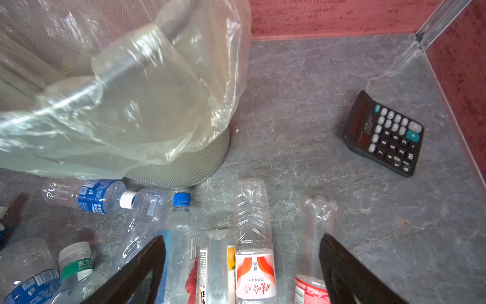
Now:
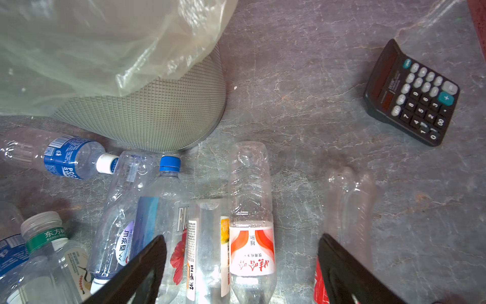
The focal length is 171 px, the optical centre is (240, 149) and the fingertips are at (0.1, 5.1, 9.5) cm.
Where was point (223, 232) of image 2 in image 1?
[230, 259]
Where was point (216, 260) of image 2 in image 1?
[224, 286]
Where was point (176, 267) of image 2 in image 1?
[190, 293]
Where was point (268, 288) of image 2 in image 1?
out of view
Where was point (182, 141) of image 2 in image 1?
[193, 179]
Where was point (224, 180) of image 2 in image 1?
[230, 212]
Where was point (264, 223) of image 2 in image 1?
[265, 250]
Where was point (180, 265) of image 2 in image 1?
[194, 291]
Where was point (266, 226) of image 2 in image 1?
[267, 253]
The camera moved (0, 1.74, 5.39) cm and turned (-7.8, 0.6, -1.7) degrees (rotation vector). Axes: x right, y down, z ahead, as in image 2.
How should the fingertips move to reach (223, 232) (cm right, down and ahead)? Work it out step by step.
In image 1: (230, 259)
Lens distortion: small
Corrected for the turn = (230, 259) rotated by (7.8, -0.6, 1.7) degrees = (226, 228)
Parallax in y = 228 - 232 = -4 px, too small to triangulate
Depth by eye ≈ 22.8 cm
Right of the camera ≈ -2.2 cm
Down from the camera ≈ 10.4 cm
Offset = (right, down, depth) - fingertips = (-2.2, 10.4, 22.8) - (0.1, 5.1, 9.5) = (-2.3, 5.3, 13.3) cm
Would closing now pinch that exact spot? no
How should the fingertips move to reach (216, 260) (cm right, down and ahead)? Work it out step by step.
In image 1: (224, 286)
Lens distortion: small
Corrected for the turn = (224, 286) rotated by (7.8, -0.6, 1.7) degrees = (220, 251)
Parallax in y = 251 - 260 = -9 px, too small to triangulate
Depth by eye ≈ 21.7 cm
Right of the camera ≈ -3.0 cm
Down from the camera ≈ 13.3 cm
Offset = (right, down, depth) - fingertips = (-3.0, 13.3, 21.7) - (0.1, 5.1, 9.5) = (-3.1, 8.2, 12.2) cm
Would closing now pinch that exact spot? no
